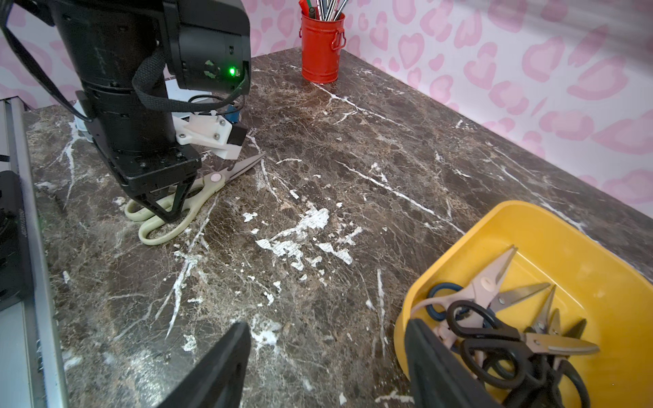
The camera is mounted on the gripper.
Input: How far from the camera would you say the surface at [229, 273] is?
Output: About 26.0 centimetres
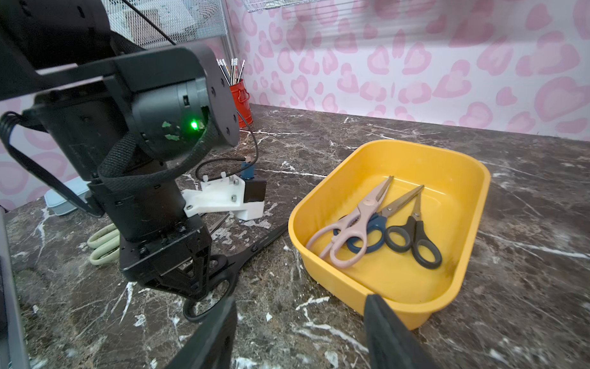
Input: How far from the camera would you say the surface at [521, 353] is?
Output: About 17.6 centimetres
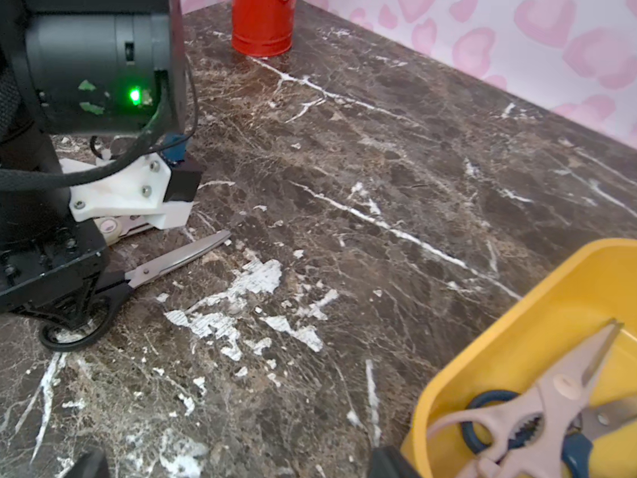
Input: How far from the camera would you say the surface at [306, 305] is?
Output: About 30.5 centimetres
